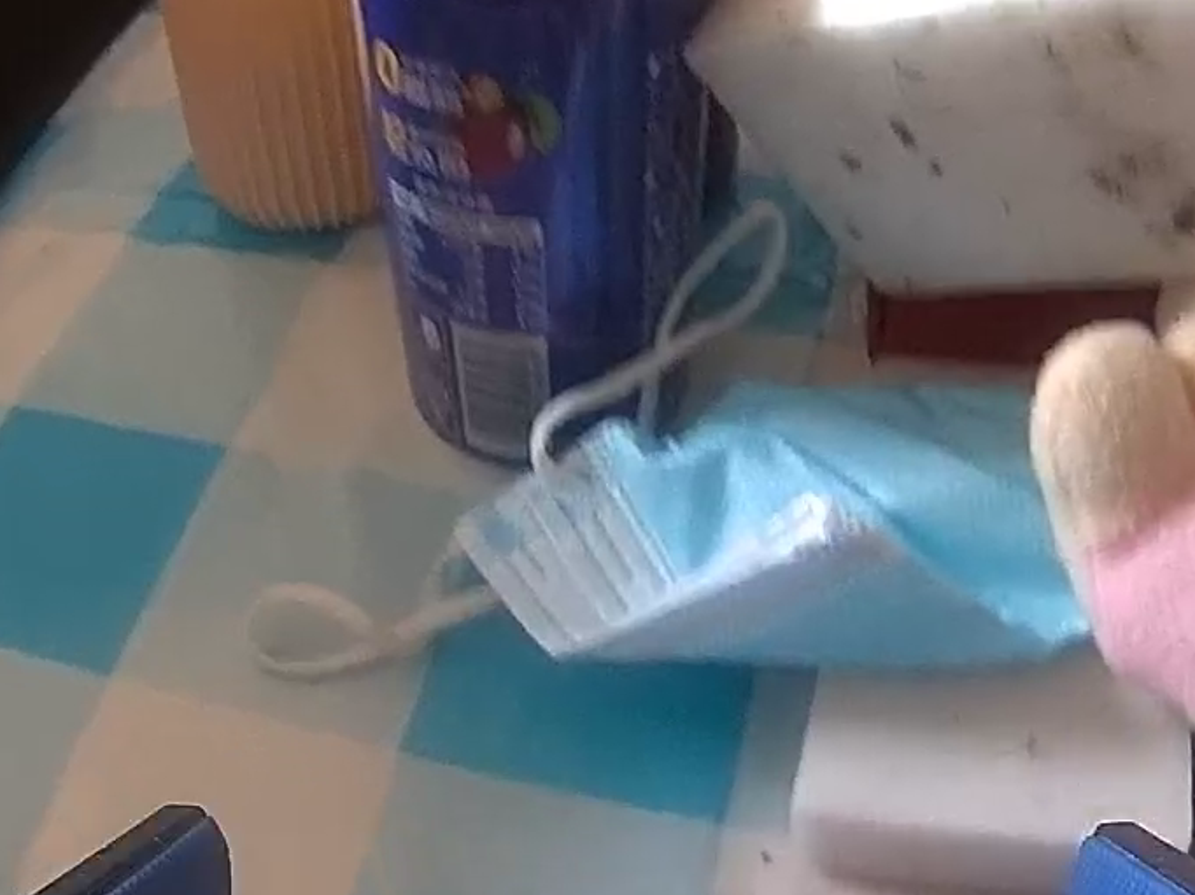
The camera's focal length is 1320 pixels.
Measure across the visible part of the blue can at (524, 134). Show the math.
Real size ≈ 5.1 cm
Edges: (370, 134), (705, 134)
Apparent size = 705 - 370 = 335 px
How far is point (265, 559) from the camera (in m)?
0.231
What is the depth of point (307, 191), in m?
0.273
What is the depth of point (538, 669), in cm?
21.9
